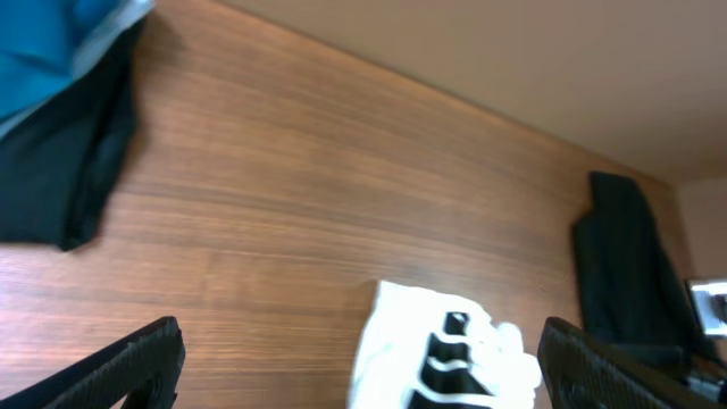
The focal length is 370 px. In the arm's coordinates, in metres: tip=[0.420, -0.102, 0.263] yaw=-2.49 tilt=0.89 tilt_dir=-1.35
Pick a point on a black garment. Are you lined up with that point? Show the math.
Black garment: pixel (64, 148)
Where the gripper would land if lowered vertically: (221, 332)
Gap right in the image ≈ -0.135 m
Gap up in the image ≈ 0.130 m
Image right, in the arm's axes = (cos(yaw), sin(yaw)) = (cos(-2.49), sin(-2.49)) = (-0.795, -0.606)
Image up, in the arm's axes = (-sin(yaw), cos(yaw)) = (0.606, -0.795)
Move = gap right × image right + gap up × image up = -0.135 × (-0.795, -0.606) + 0.130 × (0.606, -0.795) = (0.186, -0.022) m
Target = tip + move = (0.420, -0.102) + (0.186, -0.022) = (0.606, -0.124) m
Length of the move = √(0.186² + (-0.022)²) = 0.187 m
Lined up (within 0.02 m)? 0.187 ≥ 0.02, so no
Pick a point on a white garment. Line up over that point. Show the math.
White garment: pixel (412, 312)
Where the gripper would land if lowered vertically: (221, 332)
Gap right in the image ≈ 0.177 m
Gap up in the image ≈ 0.020 m
Image right, in the arm's axes = (cos(yaw), sin(yaw)) = (cos(-2.49), sin(-2.49)) = (-0.795, -0.606)
Image up, in the arm's axes = (-sin(yaw), cos(yaw)) = (0.606, -0.795)
Move = gap right × image right + gap up × image up = 0.177 × (-0.795, -0.606) + 0.020 × (0.606, -0.795) = (-0.129, -0.123) m
Target = tip + move = (0.420, -0.102) + (-0.129, -0.123) = (0.291, -0.225) m
Length of the move = √((-0.129)² + (-0.123)²) = 0.178 m
Lined up before the move (within 0.02 m)? 0.178 ≥ 0.02, so no
